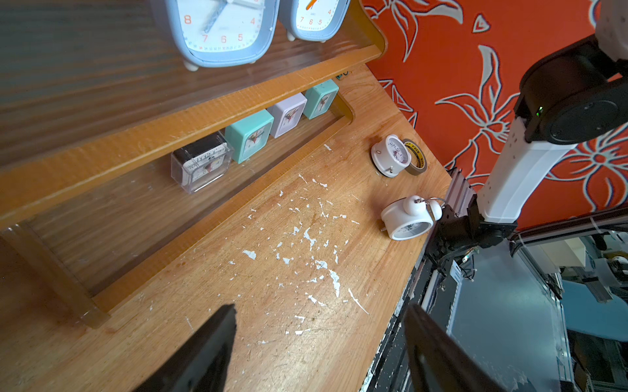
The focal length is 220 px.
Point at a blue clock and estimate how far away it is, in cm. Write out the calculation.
Pixel: (219, 31)
Opposite edges: (166, 35), (273, 35)
Size in the image = 273 - 166 = 107 px
Physical size: about 8.6 cm
Distance from the camera = focal length * physical size / size in the image = 220 * 8.6 / 107 = 17.7 cm
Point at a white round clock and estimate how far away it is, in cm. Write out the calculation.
Pixel: (389, 151)
Opposite edges: (381, 141), (400, 171)
Size in the image = sqrt((400 - 381)^2 + (171 - 141)^2) = 36 px
Physical size: about 7.6 cm
Distance from the camera = focal length * physical size / size in the image = 220 * 7.6 / 36 = 46.4 cm
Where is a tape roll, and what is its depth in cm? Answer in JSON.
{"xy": [415, 169], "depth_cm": 56.9}
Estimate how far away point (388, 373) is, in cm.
33.0
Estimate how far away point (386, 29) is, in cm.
70.4
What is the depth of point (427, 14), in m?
0.628
